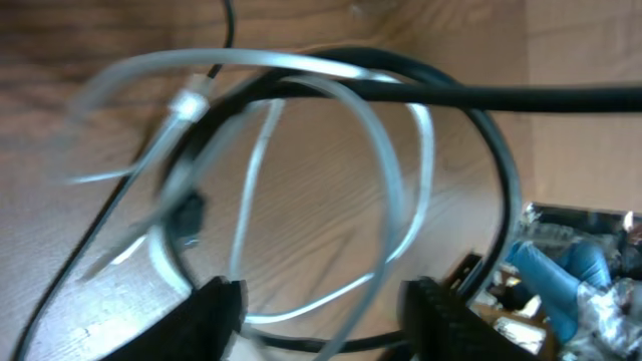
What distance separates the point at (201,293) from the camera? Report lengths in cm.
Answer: Approximately 7.7 cm.
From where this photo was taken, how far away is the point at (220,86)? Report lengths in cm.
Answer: Approximately 25.4 cm.
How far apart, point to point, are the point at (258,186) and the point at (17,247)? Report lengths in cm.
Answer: Approximately 15.8 cm.
